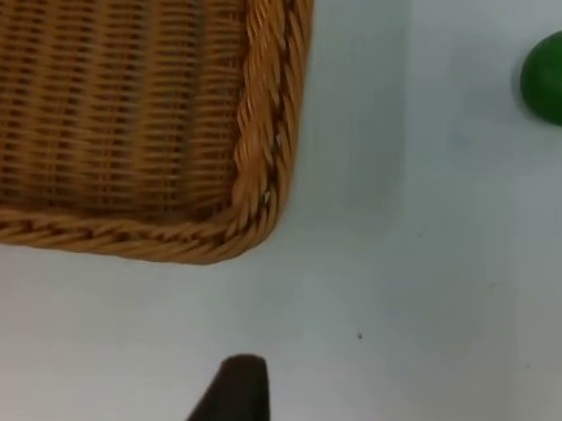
- Could you tell me how far apart the spot at pixel column 262, row 158 and the spot at pixel column 44, row 5 really are in meters?
- 0.158m
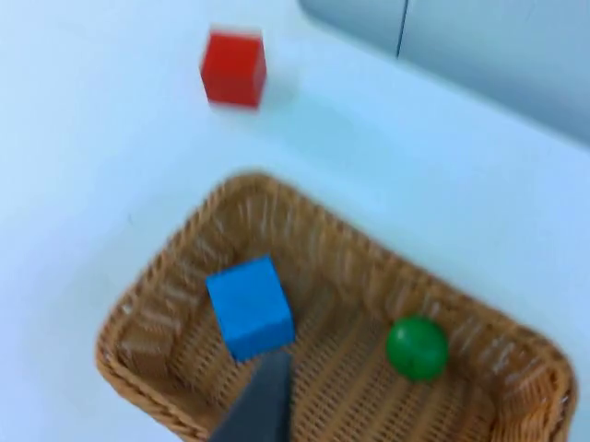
- Could you tell me how far apart the blue cube at pixel column 249, row 306 and the basket at pixel column 138, row 313 really are in meters?
- 0.081m
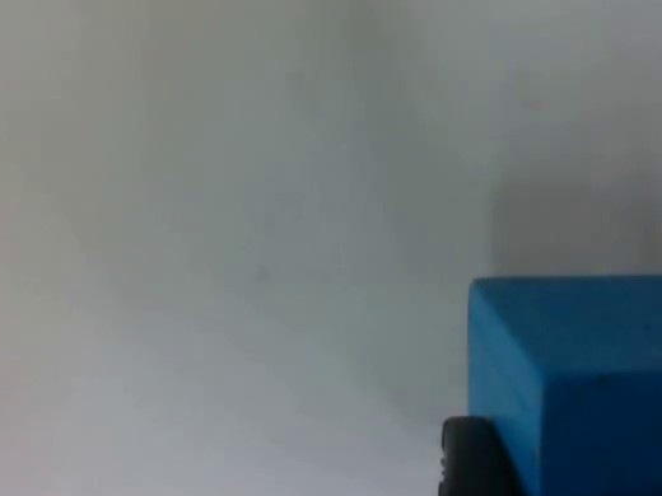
- Could you tell me how far apart the spot at pixel column 492, row 78 and the blue cube at pixel column 626, row 397 really are in meters?
- 0.072m
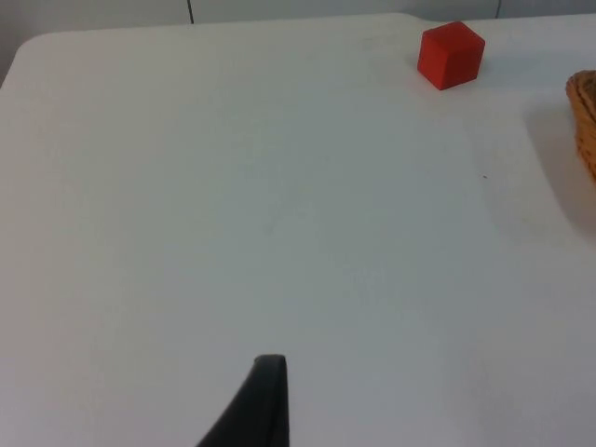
- Could you tell me how far apart the spot at pixel column 6, row 365 and the red cube at pixel column 451, row 55 really are in meters?
- 0.504m
